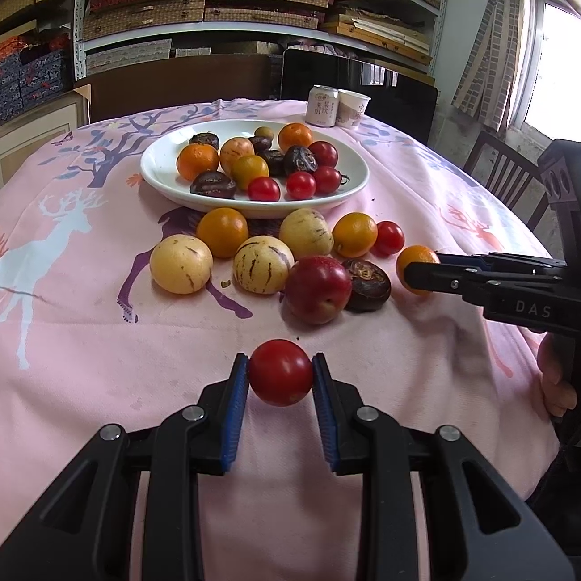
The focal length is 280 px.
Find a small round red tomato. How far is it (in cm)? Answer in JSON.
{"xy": [279, 368], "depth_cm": 10.7}
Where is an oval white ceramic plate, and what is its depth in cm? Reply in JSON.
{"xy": [160, 156], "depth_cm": 27.5}
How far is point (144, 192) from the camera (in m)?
0.26
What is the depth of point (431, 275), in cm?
15.4
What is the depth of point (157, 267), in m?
0.16
